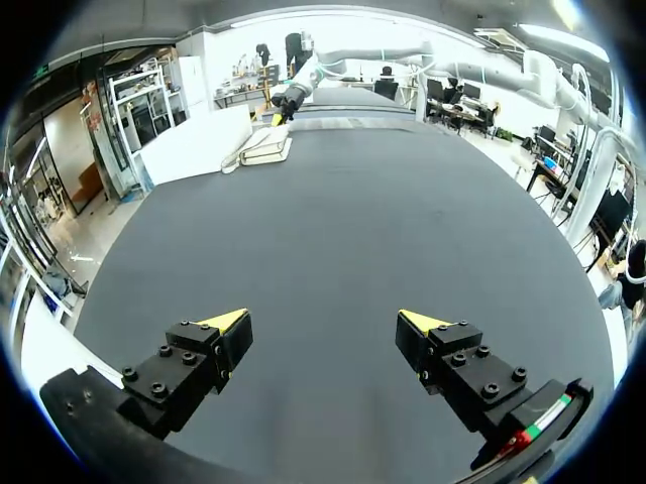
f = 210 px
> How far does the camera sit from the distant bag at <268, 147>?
approx. 23.2 in
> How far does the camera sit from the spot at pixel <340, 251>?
approx. 13.6 in
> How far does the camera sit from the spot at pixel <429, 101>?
approx. 66.9 in
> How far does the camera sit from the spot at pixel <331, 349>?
approx. 9.2 in
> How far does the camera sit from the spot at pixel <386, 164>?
approx. 22.1 in
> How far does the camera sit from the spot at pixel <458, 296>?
approx. 10.5 in
